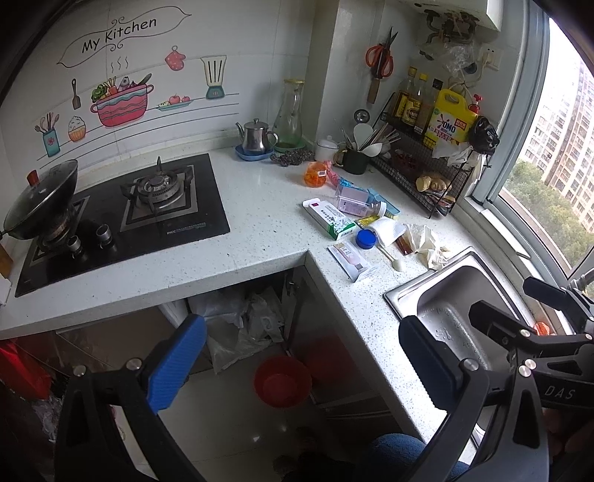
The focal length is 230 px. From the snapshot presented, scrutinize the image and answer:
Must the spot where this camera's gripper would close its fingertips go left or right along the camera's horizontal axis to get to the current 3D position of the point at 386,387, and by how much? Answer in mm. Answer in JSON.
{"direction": "right", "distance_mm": 136}

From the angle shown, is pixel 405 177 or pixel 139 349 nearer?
pixel 405 177

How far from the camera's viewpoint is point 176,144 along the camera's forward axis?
25.77 inches

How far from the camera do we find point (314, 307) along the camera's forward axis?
0.516 m

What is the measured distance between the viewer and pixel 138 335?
930 millimetres

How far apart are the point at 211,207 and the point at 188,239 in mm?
107

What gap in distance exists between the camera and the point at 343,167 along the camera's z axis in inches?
28.40

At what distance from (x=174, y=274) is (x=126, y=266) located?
123mm

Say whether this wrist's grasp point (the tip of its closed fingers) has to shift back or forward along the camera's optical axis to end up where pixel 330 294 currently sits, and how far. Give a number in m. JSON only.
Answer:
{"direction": "forward", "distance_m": 0.276}

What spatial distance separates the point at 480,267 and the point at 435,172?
0.345 metres

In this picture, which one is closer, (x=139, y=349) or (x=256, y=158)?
(x=256, y=158)

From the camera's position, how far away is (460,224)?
2.039 ft

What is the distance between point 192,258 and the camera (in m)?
0.403

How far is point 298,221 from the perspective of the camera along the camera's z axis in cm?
51.1

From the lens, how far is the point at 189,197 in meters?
0.512

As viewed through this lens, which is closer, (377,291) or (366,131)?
(377,291)

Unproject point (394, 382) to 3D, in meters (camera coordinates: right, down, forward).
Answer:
(0.146, 0.208, 0.288)

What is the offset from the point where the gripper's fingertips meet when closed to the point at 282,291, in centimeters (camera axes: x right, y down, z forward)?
(-6.1, 10.7, 62.7)

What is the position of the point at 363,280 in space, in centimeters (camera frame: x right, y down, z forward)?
(12.0, 6.0, 42.1)

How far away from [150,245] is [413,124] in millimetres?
836

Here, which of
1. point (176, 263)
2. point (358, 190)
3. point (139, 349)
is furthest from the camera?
point (139, 349)

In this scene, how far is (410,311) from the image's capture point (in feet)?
1.243

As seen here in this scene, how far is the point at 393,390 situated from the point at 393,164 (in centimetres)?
68.6

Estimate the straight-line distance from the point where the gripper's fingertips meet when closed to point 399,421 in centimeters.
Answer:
32.9

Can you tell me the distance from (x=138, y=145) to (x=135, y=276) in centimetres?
53.4

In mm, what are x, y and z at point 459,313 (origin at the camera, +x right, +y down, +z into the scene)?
(475, 191, 541)

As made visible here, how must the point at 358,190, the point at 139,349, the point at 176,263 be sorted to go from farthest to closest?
the point at 139,349
the point at 358,190
the point at 176,263
